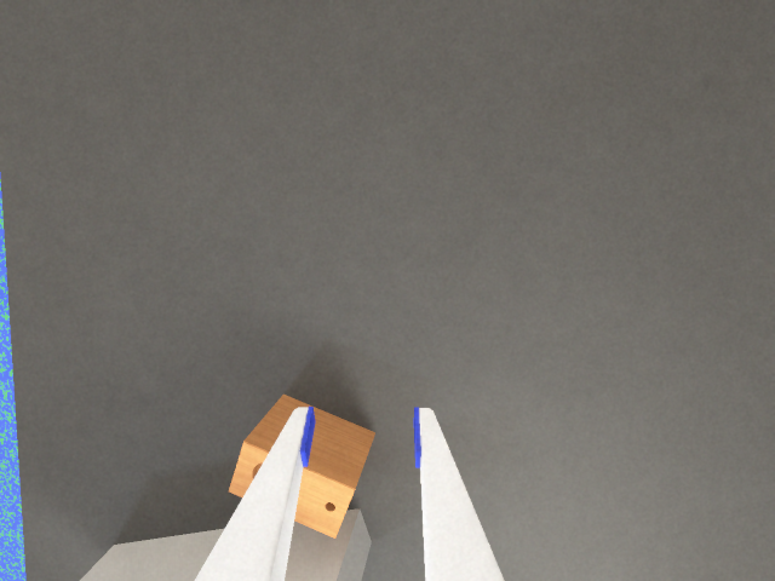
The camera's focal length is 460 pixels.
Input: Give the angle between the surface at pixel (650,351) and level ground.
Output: 0°.
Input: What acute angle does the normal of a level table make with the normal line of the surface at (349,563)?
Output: 89°.
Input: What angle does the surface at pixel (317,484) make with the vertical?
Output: 90°.
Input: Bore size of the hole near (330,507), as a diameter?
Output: 0.2 inches.
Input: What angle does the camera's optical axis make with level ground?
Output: 73°.
